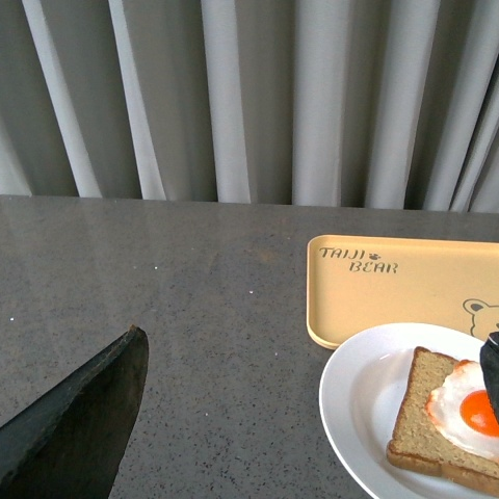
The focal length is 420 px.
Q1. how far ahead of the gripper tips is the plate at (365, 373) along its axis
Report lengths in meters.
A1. 0.199 m.

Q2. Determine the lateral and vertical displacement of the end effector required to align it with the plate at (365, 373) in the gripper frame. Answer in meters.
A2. Right 0.076 m / down 0.217 m.

